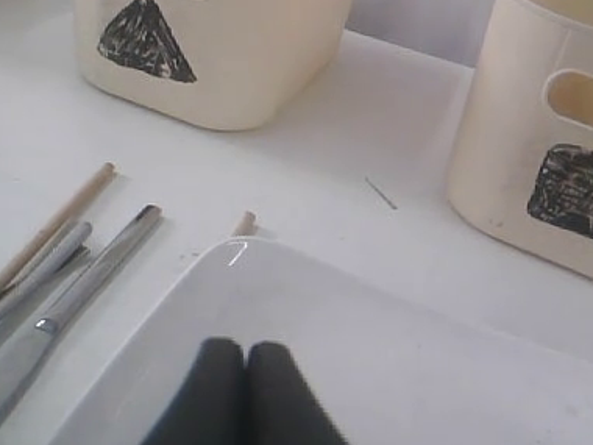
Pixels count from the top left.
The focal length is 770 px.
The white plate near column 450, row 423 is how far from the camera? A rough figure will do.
Looks like 36 cm.

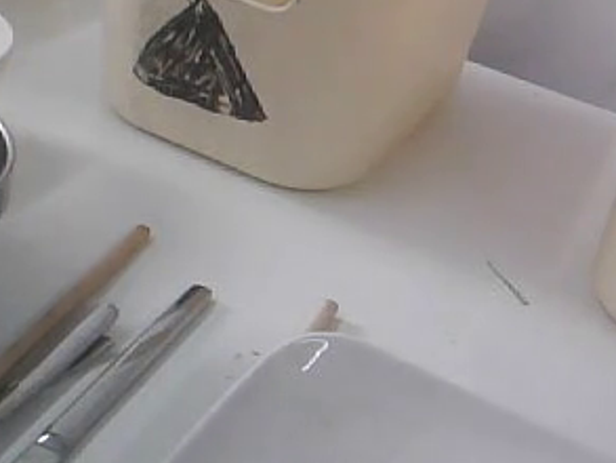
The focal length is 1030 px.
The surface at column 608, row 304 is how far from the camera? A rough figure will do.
Looks like 49 cm.

